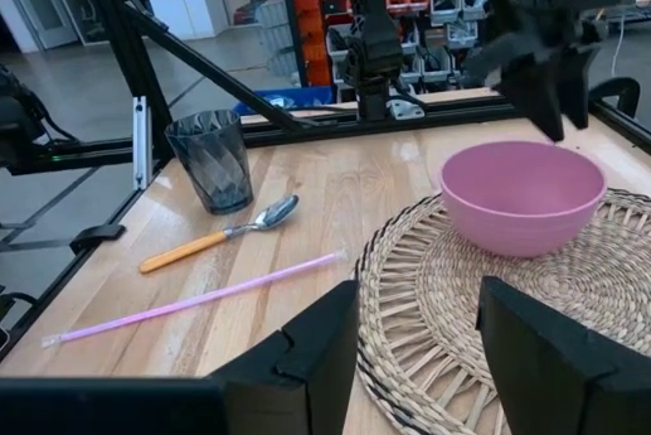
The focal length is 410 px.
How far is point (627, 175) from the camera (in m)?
0.508
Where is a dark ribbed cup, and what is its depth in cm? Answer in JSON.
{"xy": [204, 135], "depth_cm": 47.1}
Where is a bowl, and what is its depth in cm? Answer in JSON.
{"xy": [523, 188], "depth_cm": 45.0}
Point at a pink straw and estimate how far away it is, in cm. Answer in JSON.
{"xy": [62, 337], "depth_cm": 37.3}
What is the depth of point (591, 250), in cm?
39.5
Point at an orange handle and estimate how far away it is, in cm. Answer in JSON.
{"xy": [215, 238], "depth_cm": 47.4}
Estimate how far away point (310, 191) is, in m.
0.558
